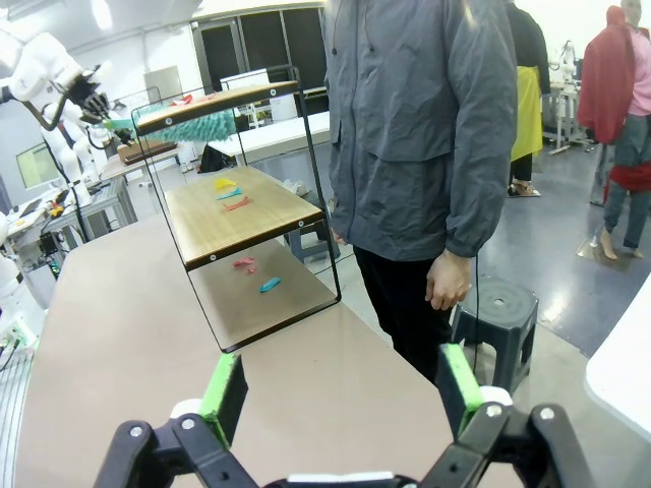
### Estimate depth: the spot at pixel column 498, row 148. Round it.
0.51 metres

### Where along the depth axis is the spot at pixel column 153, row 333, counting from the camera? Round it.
0.59 metres

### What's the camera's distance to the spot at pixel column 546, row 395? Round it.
1.12 metres

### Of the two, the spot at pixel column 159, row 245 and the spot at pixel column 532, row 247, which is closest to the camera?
the spot at pixel column 159, row 245

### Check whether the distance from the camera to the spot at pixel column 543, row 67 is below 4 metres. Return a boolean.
true

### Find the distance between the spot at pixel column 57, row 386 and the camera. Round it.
0.48 metres

